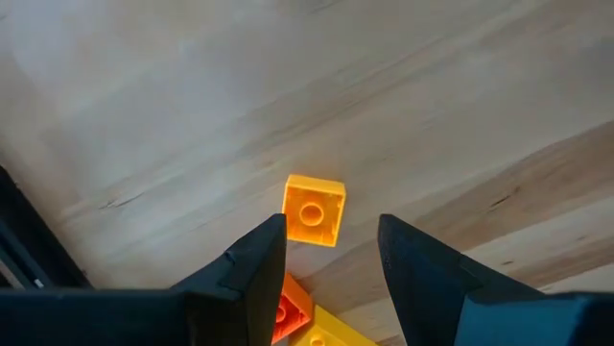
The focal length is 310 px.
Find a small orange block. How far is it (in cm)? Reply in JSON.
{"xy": [314, 197], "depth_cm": 16.9}
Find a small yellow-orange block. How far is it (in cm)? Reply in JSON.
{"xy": [327, 332], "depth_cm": 19.5}
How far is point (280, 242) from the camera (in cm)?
8.9
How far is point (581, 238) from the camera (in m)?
0.187
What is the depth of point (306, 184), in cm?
17.0
